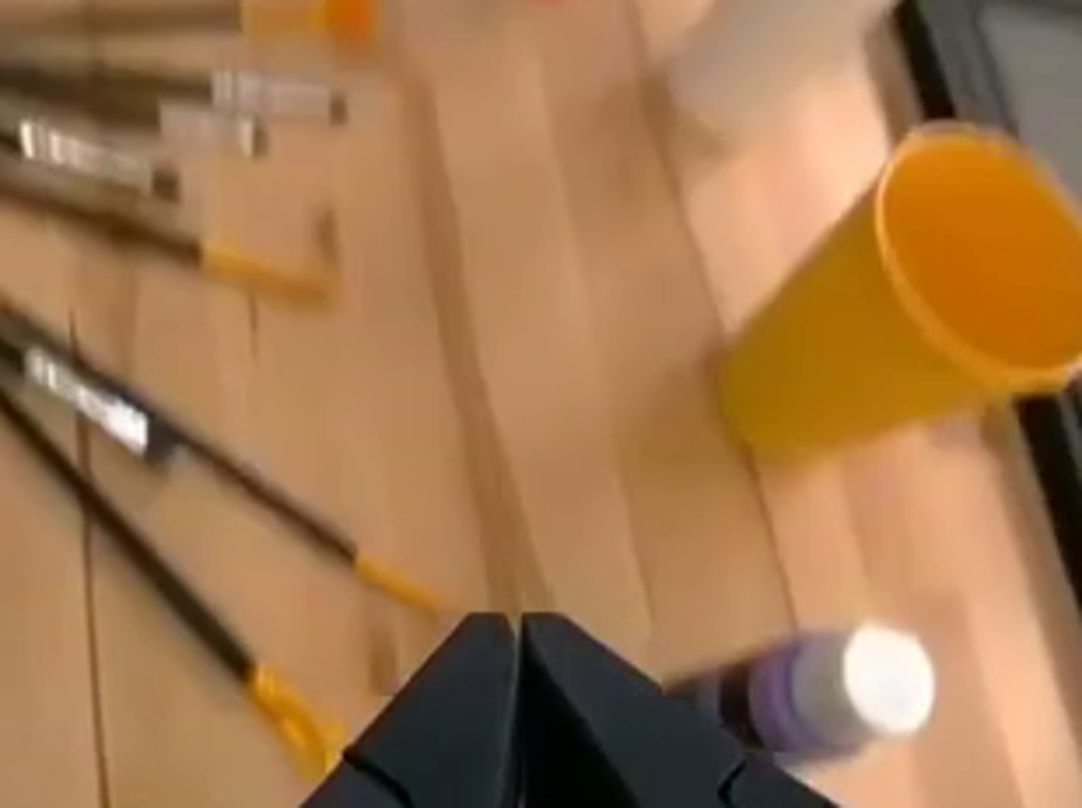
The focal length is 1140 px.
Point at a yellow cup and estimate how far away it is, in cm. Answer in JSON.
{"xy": [863, 369], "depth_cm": 34.7}
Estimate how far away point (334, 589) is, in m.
0.343
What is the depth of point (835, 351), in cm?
35.1
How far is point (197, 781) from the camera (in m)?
0.312
